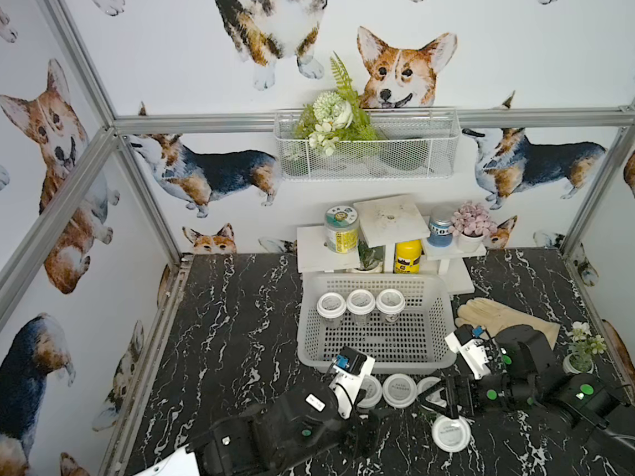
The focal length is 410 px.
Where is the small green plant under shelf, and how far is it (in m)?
(370, 257), 1.121 m
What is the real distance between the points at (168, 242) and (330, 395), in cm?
89.5
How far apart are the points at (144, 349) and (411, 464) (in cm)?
74.1
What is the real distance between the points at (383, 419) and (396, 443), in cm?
32.9
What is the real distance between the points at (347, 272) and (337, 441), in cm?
59.7
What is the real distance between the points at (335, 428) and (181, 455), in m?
0.192
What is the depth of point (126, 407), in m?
0.985
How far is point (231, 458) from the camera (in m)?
0.467
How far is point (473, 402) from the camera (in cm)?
64.5
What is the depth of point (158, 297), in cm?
117.9
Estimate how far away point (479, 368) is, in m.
0.678
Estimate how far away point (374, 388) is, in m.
0.883
